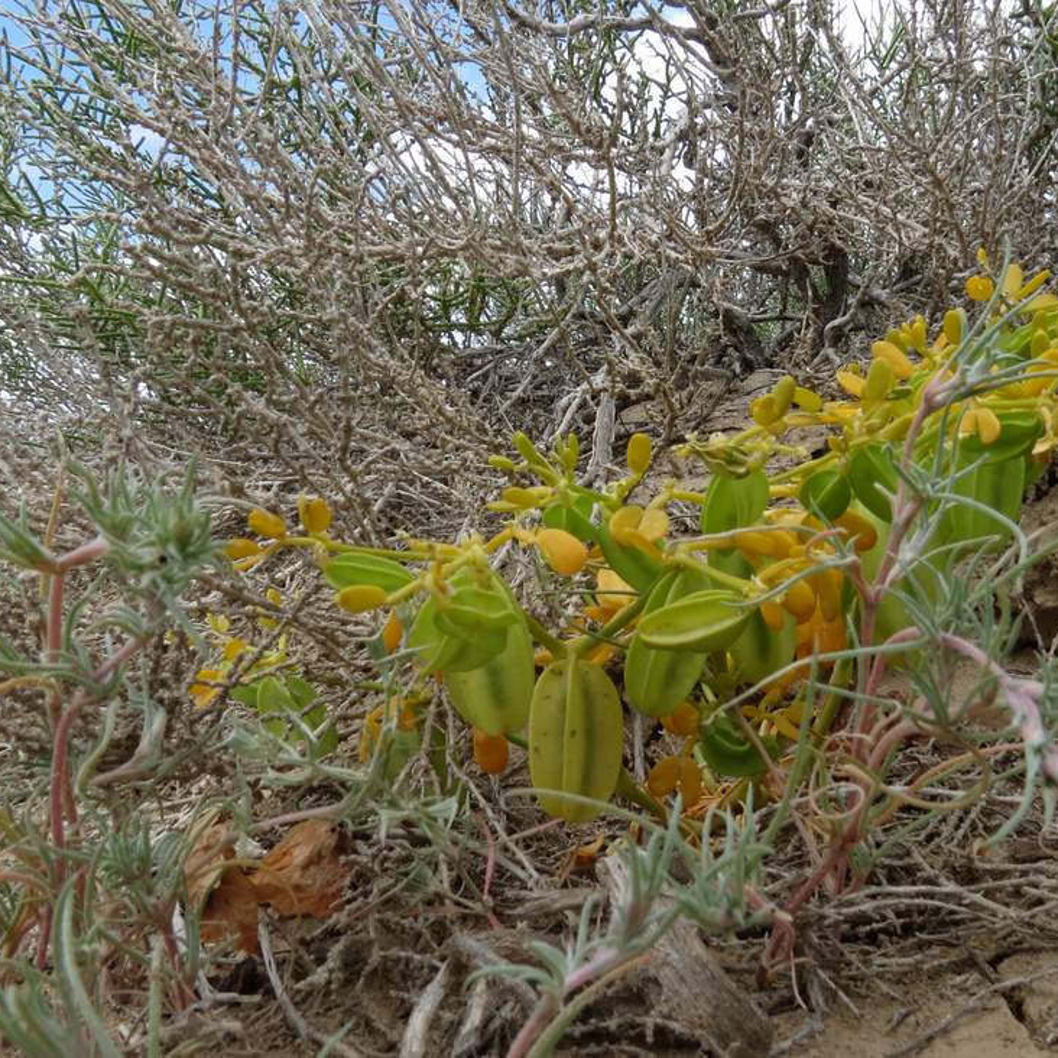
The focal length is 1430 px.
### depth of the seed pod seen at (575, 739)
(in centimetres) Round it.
27 centimetres

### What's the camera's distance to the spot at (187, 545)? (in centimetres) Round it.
21 centimetres

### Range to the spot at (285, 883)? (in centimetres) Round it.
28 centimetres

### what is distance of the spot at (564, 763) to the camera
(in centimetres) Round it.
27 centimetres

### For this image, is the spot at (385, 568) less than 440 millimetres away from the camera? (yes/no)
Yes

